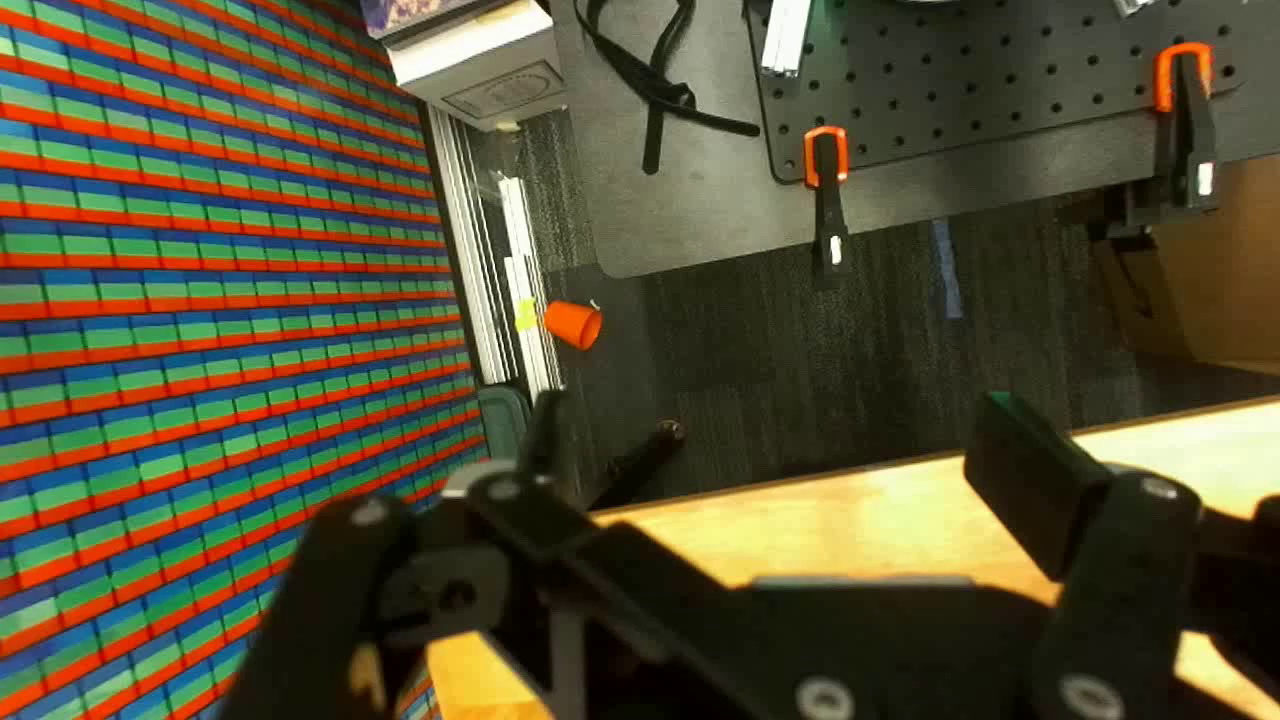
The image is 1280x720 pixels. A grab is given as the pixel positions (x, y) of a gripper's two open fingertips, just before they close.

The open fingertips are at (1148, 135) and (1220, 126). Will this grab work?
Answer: Yes

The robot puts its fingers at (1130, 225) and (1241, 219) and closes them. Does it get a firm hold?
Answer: No

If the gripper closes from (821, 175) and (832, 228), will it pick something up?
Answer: No

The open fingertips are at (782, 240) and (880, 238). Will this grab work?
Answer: Yes

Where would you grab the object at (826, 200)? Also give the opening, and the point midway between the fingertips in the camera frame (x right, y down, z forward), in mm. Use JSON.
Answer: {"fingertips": [[800, 207], [854, 196]], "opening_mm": 39, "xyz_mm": [135, -118, 539]}

